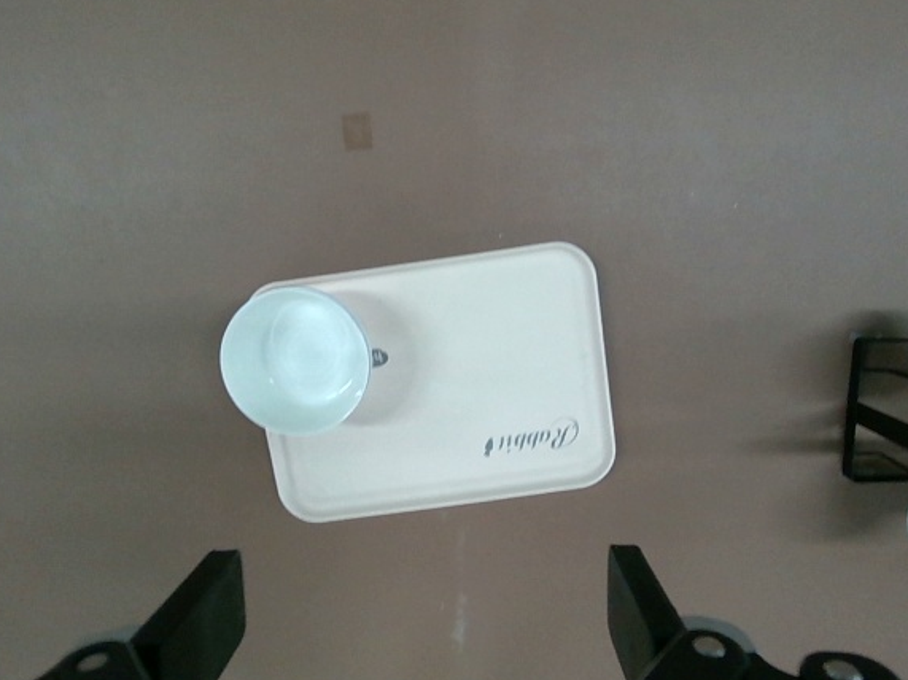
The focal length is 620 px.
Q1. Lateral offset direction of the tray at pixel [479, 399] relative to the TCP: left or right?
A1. I'd say right.

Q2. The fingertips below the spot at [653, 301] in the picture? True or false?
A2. True.

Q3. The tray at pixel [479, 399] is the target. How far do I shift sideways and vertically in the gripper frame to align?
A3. Move 2.0 cm to the right and 3.6 cm down.

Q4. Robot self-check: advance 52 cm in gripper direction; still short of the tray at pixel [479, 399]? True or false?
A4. false

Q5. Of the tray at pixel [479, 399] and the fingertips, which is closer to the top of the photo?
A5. The tray at pixel [479, 399] is closer to the top edge than the fingertips.

